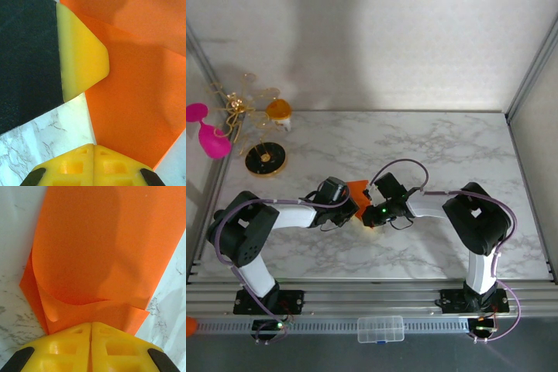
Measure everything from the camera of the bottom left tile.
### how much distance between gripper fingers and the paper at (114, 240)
It measures 0.051m.

